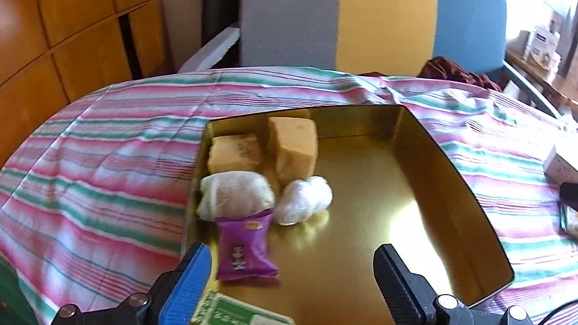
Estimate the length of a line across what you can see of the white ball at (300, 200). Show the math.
Physical size: about 3.9 cm
Edge pixels: (291, 182), (310, 217)
Apparent size = sqrt((310 - 291)^2 + (217 - 182)^2) = 40 px
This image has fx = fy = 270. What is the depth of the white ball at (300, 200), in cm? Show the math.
Depth = focal length * physical size / apparent size = 270 * 3.9 / 40 = 26.3 cm
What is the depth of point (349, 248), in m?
0.254
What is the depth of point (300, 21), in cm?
87.6
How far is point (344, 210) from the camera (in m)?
0.288
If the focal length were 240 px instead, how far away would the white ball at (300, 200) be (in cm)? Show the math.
Depth = focal length * physical size / apparent size = 240 * 3.9 / 40 = 23.4 cm
